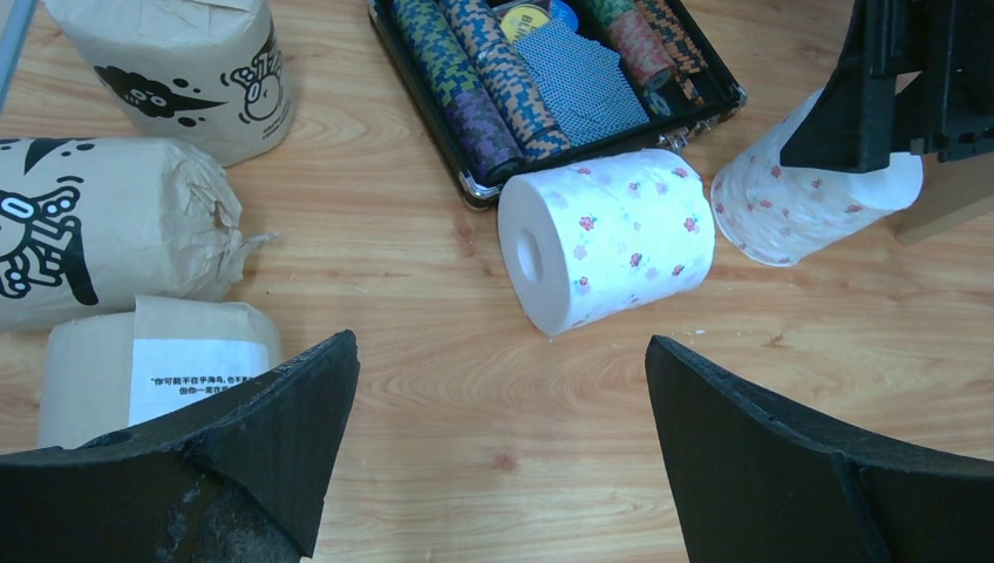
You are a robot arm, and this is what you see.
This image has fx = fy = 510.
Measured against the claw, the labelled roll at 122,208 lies left.
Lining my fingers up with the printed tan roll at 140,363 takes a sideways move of 15.9 centimeters left.
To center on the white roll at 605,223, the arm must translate right.
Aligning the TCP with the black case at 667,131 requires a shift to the right.
